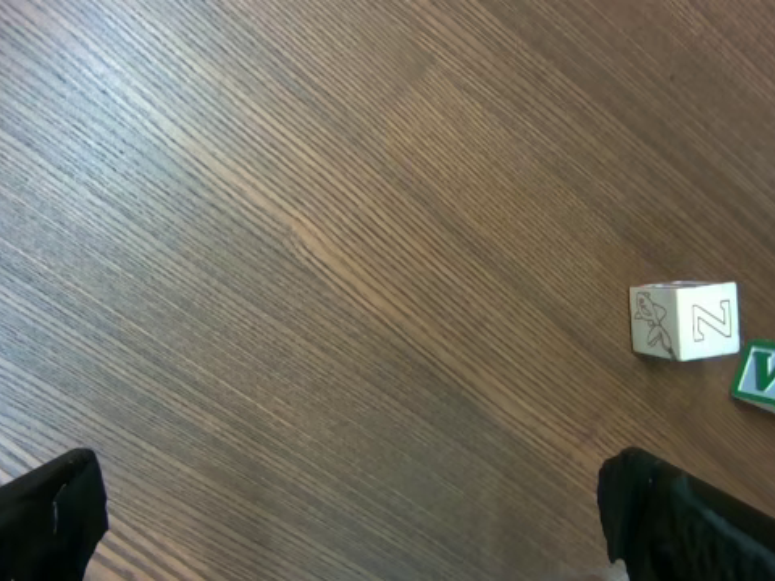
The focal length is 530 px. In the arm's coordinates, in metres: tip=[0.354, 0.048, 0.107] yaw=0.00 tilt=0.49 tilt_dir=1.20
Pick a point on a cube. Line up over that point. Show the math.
Cube: pixel (685, 323)
Where the gripper would land: (303, 373)
Offset right in the image: about 0.152 m
Offset up in the image: about 0.022 m
Image right, in the arm's axes = (cos(yaw), sin(yaw)) = (cos(0.00), sin(0.00)) = (1.000, 0.000)
Image up, in the arm's axes = (-sin(yaw), cos(yaw)) = (0.000, 1.000)
Move = offset right * image right + offset up * image up = 0.152 * (1.000, 0.000) + 0.022 * (0.000, 1.000) = (0.152, 0.022) m
New position = tip + move = (0.354, 0.048) + (0.152, 0.022) = (0.506, 0.070) m
Distance to move = sqrt(0.152^2 + 0.022^2) = 0.154 m
Lined up already (within 0.02 m)? 0.154 >= 0.02, so no
